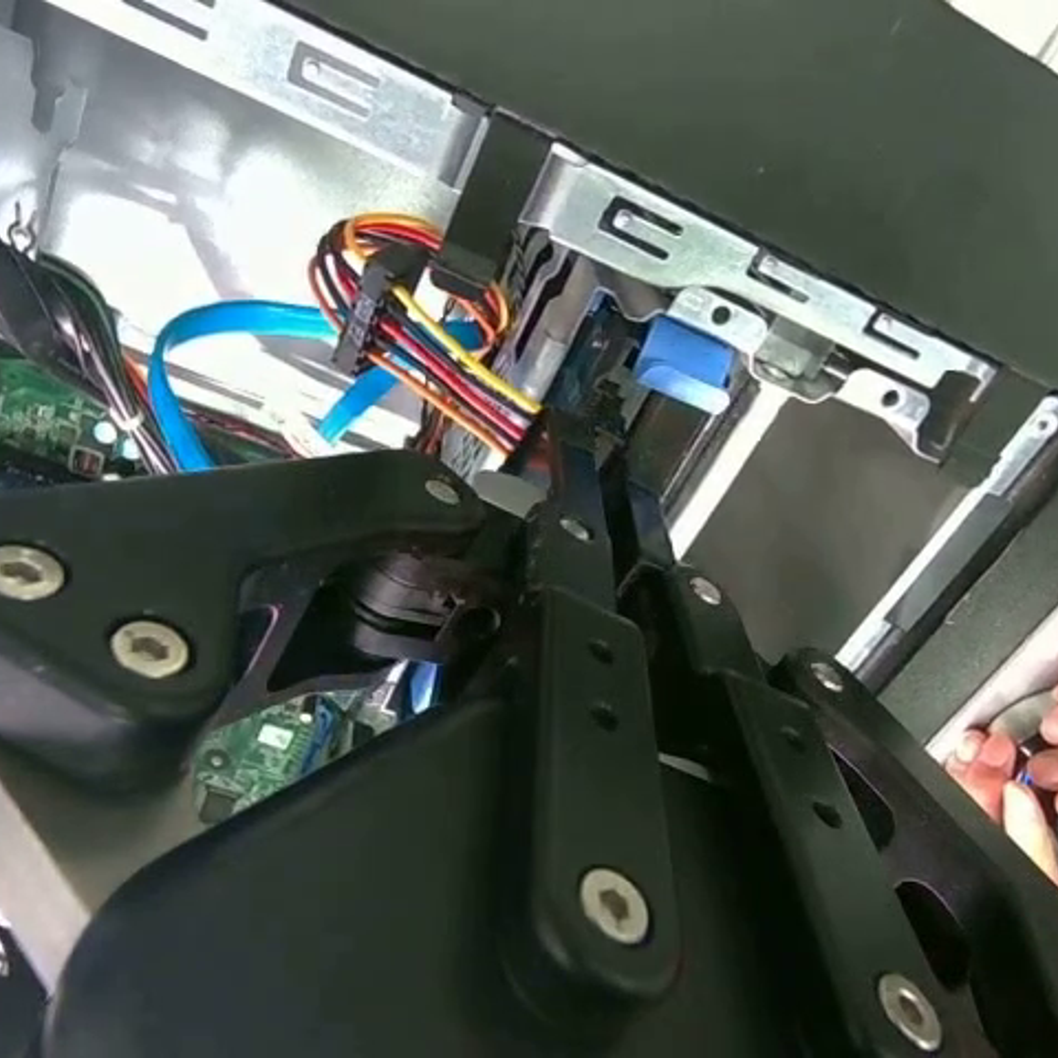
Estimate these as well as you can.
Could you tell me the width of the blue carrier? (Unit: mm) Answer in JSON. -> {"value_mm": 12}
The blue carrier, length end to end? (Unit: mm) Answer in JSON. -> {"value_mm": 16}
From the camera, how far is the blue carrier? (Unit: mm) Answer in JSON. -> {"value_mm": 150}
